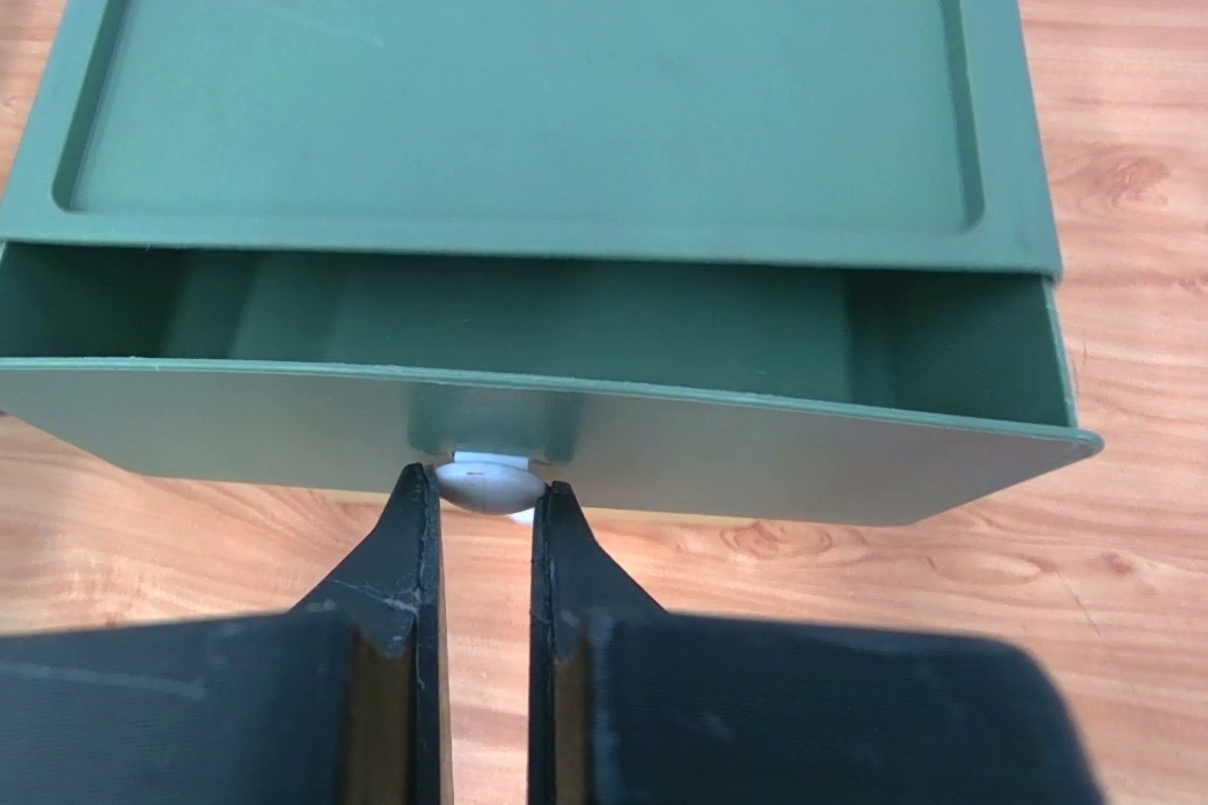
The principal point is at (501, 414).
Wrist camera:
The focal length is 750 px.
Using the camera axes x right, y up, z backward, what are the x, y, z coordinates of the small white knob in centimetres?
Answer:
(-0.2, -1.2, -12.7)
